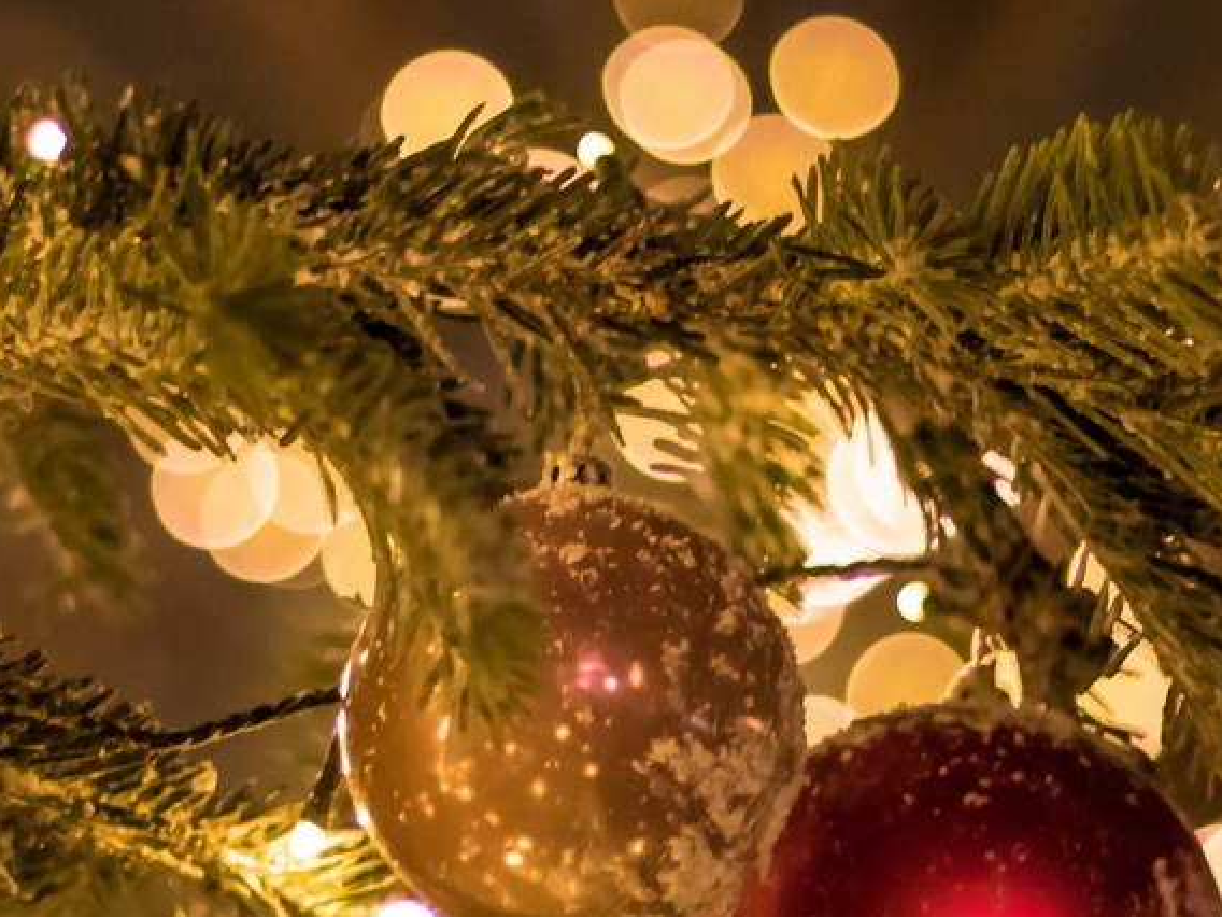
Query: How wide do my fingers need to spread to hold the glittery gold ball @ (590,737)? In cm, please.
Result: 7 cm
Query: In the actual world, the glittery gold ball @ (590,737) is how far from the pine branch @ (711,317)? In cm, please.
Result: 6 cm
